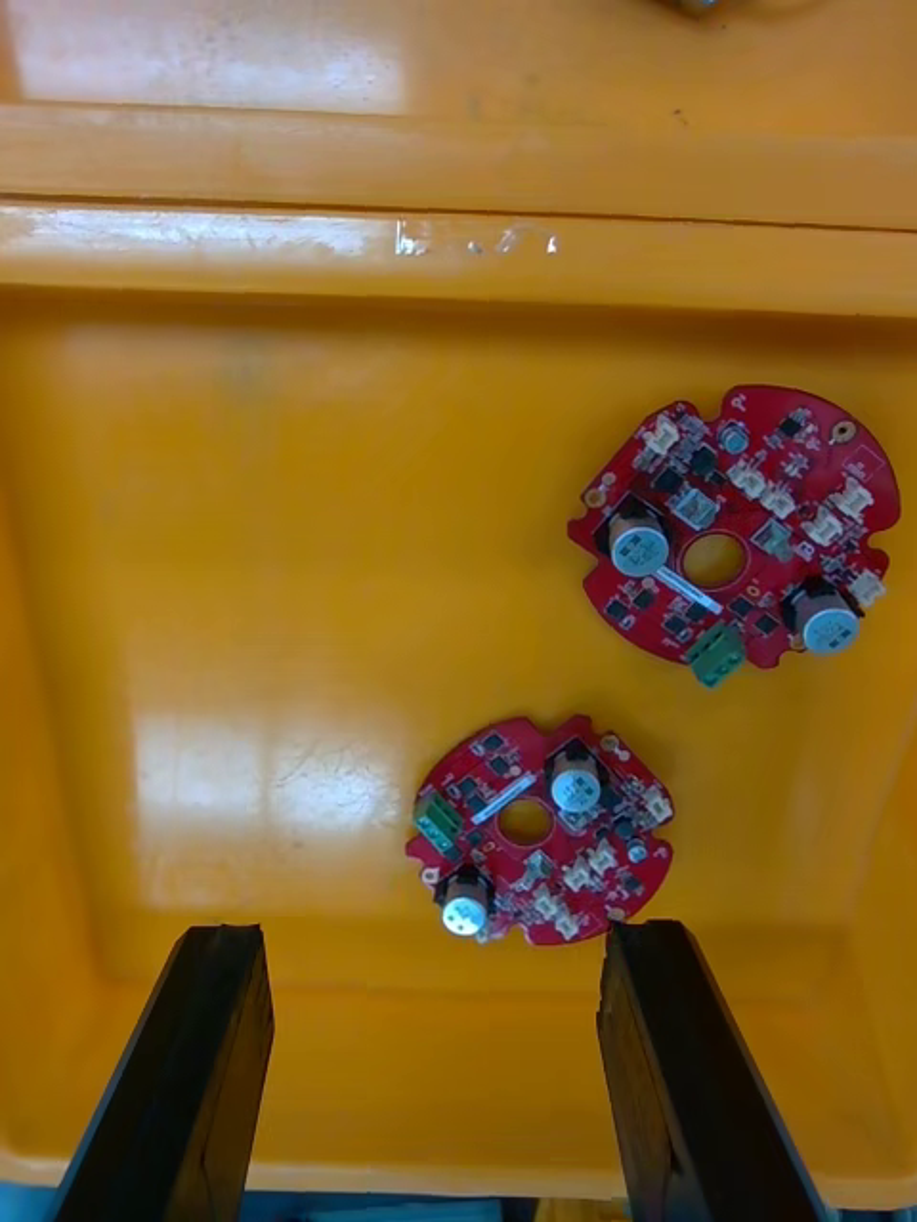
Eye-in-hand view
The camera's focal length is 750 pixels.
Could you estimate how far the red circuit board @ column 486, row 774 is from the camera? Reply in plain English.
26.2 cm from the camera.
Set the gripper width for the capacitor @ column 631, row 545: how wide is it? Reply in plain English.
It's about 1.6 cm across.
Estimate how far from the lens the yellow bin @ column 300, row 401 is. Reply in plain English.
The yellow bin @ column 300, row 401 sits about 21.8 cm away.
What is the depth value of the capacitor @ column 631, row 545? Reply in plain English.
20.9 cm, roughly.
